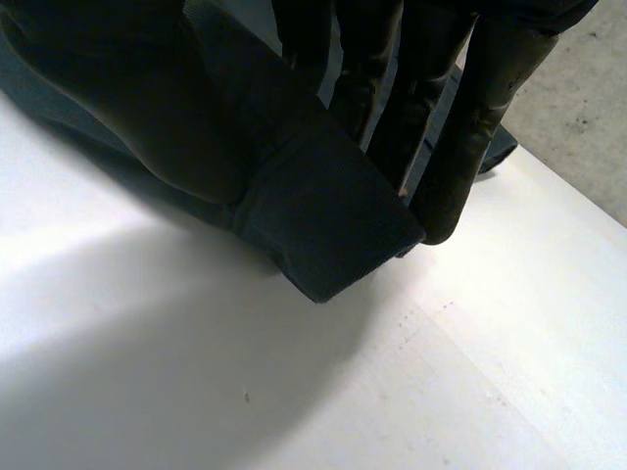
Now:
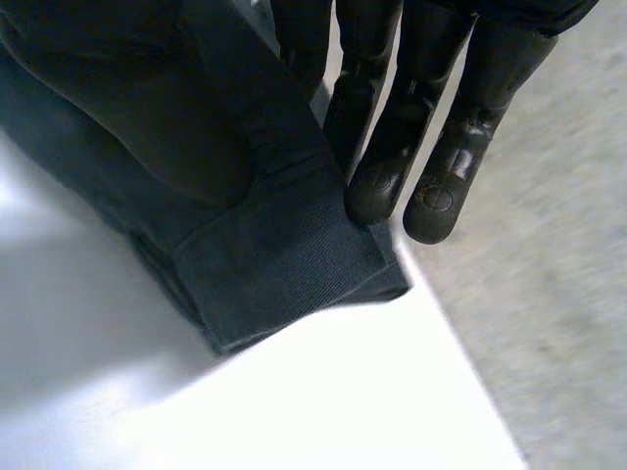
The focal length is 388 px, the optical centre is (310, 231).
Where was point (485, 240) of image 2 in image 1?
[621, 115]
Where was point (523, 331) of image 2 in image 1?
out of view
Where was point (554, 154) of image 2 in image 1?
out of view
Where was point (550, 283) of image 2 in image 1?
out of view
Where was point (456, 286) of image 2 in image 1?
[603, 174]
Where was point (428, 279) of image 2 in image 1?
[569, 178]
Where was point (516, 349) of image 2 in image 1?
out of view
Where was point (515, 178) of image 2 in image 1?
out of view
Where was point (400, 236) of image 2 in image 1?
[524, 148]
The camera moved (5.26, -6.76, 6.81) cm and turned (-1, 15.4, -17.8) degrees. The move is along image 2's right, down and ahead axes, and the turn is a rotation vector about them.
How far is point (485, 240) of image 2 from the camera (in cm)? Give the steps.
In image 1: (621, 115)
Lens distortion: small
Without the rotation = (621, 115) rotated by (1, -15.4, 17.8) degrees = (496, 197)
Disparity in y = 197 − 240 = -43 px
Pixels from centre = 197 − 231 = -34 px
Depth = (focal length × move down − pixels from centre × move ahead) ÷ disparity = (388 × (-6.76) − (-34) × 6.81) ÷ (-43) = (-2622.88 − (-231.54)) ÷ (-43) = -2391.34 ÷ (-43) = 55.6 cm
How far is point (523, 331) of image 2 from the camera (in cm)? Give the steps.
In image 1: out of view, so can't triangulate
Depth ≈ 55.2 cm
